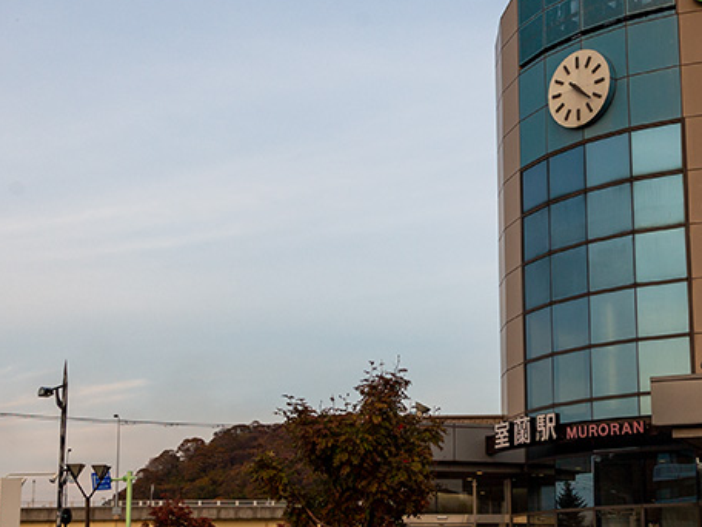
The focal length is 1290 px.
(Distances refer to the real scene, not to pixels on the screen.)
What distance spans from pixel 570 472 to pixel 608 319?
13.4 feet

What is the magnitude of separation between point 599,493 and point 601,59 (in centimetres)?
1167

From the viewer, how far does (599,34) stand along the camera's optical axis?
35.1m

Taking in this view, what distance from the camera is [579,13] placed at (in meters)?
35.9

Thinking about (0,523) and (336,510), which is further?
(0,523)

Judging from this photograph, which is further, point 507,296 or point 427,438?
point 507,296

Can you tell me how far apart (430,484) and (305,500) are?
5.75 ft

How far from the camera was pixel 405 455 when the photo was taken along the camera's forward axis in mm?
17015

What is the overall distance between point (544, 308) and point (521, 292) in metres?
1.46

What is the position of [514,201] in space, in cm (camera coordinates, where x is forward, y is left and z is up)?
(3796, -486, 184)

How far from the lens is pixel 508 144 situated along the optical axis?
39.0 metres

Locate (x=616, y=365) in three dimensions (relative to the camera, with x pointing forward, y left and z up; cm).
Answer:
(3320, -689, -265)

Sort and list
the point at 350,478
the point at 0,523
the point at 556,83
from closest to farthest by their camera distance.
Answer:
the point at 350,478 < the point at 0,523 < the point at 556,83

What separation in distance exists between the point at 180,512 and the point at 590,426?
1415 inches

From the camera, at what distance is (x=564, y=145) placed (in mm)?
35667

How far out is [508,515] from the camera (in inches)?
1400

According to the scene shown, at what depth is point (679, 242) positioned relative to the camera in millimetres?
32382

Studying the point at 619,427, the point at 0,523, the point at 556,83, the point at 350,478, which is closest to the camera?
the point at 350,478

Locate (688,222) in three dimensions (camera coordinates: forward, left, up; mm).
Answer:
(32295, -8571, 1033)

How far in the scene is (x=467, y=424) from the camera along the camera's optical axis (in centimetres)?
3513

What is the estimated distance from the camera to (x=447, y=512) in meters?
36.2

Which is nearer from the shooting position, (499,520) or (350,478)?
(350,478)

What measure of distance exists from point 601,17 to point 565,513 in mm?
13441
